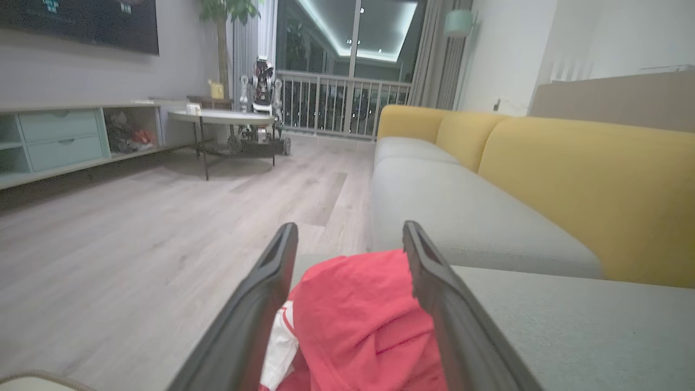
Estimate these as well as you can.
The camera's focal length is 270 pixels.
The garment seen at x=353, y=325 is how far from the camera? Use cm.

It's about 21.3 cm away.

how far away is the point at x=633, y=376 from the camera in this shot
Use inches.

Around 11.2 in.

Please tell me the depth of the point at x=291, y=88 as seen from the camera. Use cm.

Roughly 398.0 cm.

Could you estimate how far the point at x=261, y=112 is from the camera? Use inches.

108.9 in or so.

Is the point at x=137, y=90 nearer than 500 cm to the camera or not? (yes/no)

Yes.

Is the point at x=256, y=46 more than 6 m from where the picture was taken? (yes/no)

No.

